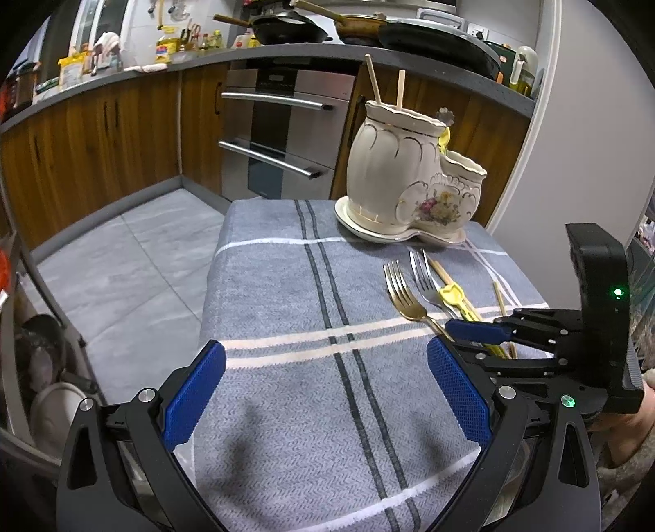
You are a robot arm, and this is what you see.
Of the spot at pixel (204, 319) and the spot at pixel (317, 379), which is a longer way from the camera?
My answer is the spot at pixel (204, 319).
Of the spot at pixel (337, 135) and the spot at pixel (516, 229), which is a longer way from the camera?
My answer is the spot at pixel (337, 135).
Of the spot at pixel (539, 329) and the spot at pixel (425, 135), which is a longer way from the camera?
My answer is the spot at pixel (425, 135).
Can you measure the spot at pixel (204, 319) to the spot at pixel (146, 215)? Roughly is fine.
My estimate is 1.28 m.
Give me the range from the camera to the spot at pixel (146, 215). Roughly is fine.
The camera is 1.07 m from the spot at pixel (146, 215).
